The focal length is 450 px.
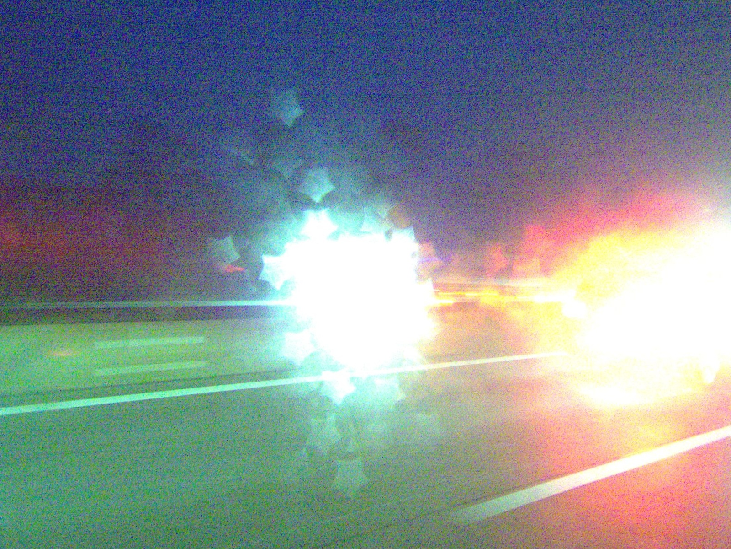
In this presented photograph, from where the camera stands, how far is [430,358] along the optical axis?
26.9 ft

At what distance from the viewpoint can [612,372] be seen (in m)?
5.17

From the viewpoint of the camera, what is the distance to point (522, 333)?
5.57m

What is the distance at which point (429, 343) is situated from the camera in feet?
28.0

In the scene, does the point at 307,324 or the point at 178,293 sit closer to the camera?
the point at 307,324

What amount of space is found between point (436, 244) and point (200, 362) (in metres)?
19.9

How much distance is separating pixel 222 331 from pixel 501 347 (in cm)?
408

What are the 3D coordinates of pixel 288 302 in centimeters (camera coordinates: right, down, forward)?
(-177, 60, 1034)

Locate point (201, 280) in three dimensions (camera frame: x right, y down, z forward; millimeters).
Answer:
(-14383, 529, 39778)

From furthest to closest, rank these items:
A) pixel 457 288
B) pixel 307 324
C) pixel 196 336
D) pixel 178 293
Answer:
pixel 178 293 → pixel 457 288 → pixel 307 324 → pixel 196 336

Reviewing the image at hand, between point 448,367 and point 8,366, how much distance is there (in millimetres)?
6073

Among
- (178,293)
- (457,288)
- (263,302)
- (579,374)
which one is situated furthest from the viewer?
(178,293)

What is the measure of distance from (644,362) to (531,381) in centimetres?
139

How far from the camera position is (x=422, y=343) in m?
8.54

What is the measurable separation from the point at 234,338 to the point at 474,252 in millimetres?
21699

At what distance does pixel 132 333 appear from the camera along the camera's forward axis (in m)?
6.30

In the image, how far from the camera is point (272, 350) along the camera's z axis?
7.17 metres

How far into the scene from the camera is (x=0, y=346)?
561 centimetres

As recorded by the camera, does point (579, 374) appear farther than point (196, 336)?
No

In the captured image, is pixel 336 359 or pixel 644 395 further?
pixel 336 359

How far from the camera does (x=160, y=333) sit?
6.45 metres

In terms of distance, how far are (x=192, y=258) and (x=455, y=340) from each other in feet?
116

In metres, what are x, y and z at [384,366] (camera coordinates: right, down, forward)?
(0.30, 1.45, 7.40)
